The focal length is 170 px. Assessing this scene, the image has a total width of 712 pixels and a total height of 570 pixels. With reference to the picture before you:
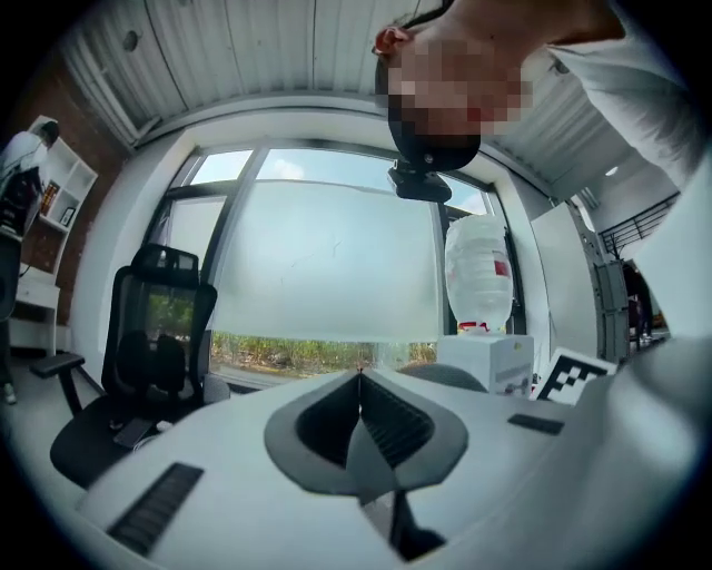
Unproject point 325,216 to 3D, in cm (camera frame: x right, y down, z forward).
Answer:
(-23.2, -51.2, 117.8)

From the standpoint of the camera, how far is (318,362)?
3.220ft

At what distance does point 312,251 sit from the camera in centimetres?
110.9

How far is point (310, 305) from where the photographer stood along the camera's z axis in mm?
1033

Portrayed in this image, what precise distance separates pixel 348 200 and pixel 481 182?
1.698 meters

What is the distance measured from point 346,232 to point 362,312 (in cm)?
57.9

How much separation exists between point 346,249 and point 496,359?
3.321 feet

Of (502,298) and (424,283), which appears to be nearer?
(502,298)

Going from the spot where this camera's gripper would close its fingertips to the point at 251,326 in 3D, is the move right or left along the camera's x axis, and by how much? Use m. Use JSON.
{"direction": "left", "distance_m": 0.675}

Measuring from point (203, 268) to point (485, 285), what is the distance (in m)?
1.546

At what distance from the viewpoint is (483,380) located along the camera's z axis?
1.272 ft

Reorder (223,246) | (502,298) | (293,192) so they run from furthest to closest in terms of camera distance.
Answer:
(293,192), (223,246), (502,298)

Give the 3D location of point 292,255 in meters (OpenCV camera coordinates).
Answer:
(-0.438, -0.203, 1.084)

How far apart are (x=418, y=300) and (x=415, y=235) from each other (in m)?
0.511

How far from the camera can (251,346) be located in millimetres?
938

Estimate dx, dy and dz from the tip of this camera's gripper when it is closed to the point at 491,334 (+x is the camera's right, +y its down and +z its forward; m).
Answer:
(0.472, 0.122, 0.380)

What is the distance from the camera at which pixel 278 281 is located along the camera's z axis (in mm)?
1036

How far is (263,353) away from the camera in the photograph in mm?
941

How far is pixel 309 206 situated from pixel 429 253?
99.4 centimetres

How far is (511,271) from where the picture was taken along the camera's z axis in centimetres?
52.3

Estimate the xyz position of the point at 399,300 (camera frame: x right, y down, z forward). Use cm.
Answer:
(29.6, 10.1, 112.2)

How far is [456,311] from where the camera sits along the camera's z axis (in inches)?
23.25

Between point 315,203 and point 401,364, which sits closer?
point 401,364

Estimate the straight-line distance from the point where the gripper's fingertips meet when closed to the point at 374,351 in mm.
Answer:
1009

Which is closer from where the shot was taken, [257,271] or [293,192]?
[257,271]

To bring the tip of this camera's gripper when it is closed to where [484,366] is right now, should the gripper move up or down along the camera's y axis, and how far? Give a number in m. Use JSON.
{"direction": "down", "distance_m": 0.189}

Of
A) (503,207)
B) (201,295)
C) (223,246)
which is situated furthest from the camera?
(503,207)
